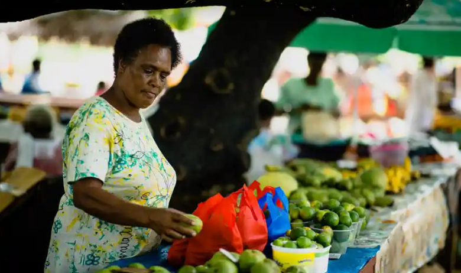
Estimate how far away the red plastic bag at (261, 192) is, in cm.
307.8
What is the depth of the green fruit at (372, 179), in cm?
541.2
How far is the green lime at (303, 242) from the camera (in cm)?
267.6
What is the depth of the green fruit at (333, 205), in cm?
353.1
